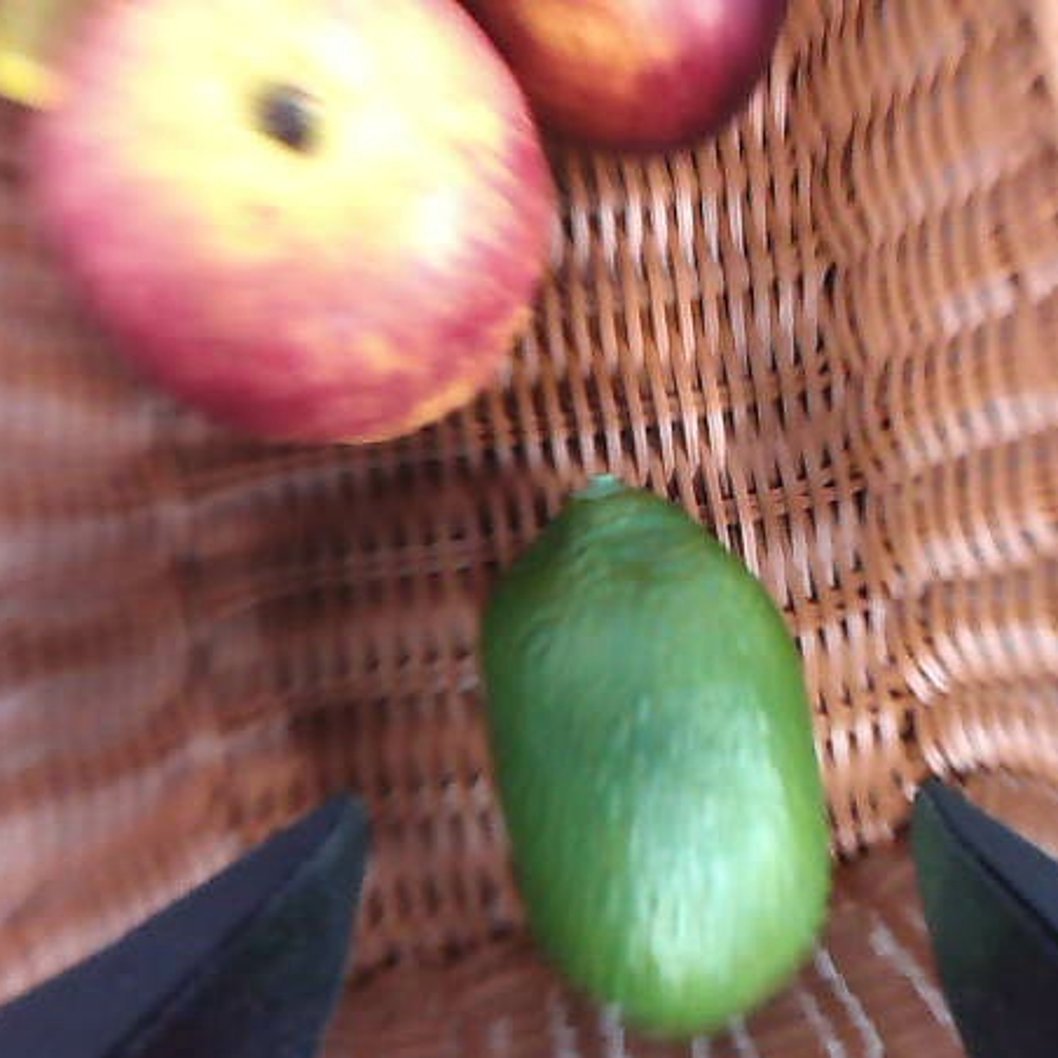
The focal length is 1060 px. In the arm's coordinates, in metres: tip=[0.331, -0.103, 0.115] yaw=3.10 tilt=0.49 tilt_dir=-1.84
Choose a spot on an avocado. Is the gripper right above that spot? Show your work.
Avocado: pixel (656, 761)
Where the gripper would land: (626, 795)
Error right in the picture ≈ 0.004 m
Error up in the picture ≈ 0.005 m
Picture right, in the arm's axes = (cos(yaw), sin(yaw)) = (cos(3.10), sin(3.10)) = (-0.999, 0.042)
Picture up, in the arm's axes = (-sin(yaw), cos(yaw)) = (-0.042, -0.999)
Move = error right × picture right + error up × picture up = 0.004 × (-0.999, 0.042) + 0.005 × (-0.042, -0.999) = (-0.004, -0.005) m
Goal = tip + move = (0.331, -0.103) + (-0.004, -0.005) = (0.327, -0.108) m
Distance to move = √((-0.004)² + (-0.005)²) = 0.006 m
Lined up (within 0.02 m)? 0.006 < 0.02, so yes
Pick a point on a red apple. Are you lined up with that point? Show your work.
Red apple: pixel (286, 211)
Where the gripper would land: (626, 795)
Error right in the picture ≈ -0.045 m
Error up in the picture ≈ 0.076 m
Picture right, in the arm's axes = (cos(yaw), sin(yaw)) = (cos(3.10), sin(3.10)) = (-0.999, 0.042)
Picture up, in the arm's axes = (-sin(yaw), cos(yaw)) = (-0.042, -0.999)
Move = error right × picture right + error up × picture up = -0.045 × (-0.999, 0.042) + 0.076 × (-0.042, -0.999) = (0.042, -0.078) m
Goal = tip + move = (0.331, -0.103) + (0.042, -0.078) = (0.373, -0.181) m
Distance to move = √(0.042² + (-0.078)²) = 0.089 m
Lined up (within 0.02 m)? 0.089 ≥ 0.02, so no
